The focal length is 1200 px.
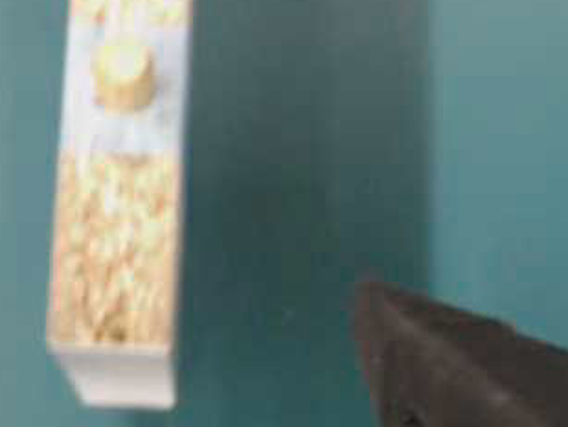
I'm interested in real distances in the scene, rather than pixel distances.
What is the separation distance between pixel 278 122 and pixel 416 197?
0.026 metres

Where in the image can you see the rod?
[125, 74]

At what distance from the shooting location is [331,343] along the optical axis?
0.192 m

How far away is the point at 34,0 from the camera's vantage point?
0.210 metres

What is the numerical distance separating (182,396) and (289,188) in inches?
1.53

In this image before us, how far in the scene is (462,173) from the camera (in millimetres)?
202

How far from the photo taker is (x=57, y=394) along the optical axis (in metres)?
0.186

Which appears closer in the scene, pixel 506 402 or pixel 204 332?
pixel 506 402

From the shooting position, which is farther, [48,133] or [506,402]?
[48,133]

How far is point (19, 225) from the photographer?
19.4 centimetres

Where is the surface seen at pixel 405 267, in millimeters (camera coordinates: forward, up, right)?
(196, -9, 19)

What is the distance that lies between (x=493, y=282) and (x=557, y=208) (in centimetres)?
1.7

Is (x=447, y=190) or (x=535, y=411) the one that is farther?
(x=447, y=190)

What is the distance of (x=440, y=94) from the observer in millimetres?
207

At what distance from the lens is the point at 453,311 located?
0.134 metres

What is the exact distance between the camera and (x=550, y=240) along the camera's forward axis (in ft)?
0.654

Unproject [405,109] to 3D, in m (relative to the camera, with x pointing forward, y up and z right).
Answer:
(0.205, 0.017, 0.020)
